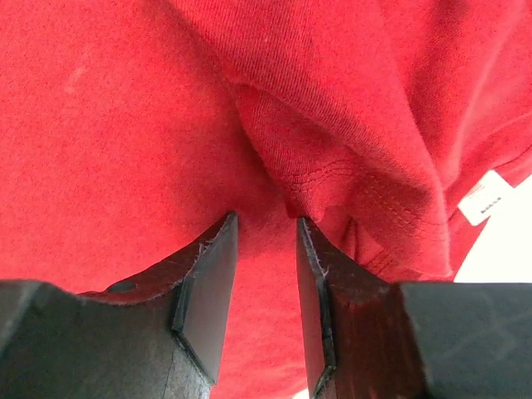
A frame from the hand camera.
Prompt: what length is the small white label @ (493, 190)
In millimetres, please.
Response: 27 millimetres

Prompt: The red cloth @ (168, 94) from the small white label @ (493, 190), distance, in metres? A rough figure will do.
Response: 0.17 metres

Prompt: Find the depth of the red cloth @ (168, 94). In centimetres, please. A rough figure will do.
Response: 12 centimetres

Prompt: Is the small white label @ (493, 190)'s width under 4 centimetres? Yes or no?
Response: yes

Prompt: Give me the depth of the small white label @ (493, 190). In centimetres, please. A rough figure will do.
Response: 19 centimetres

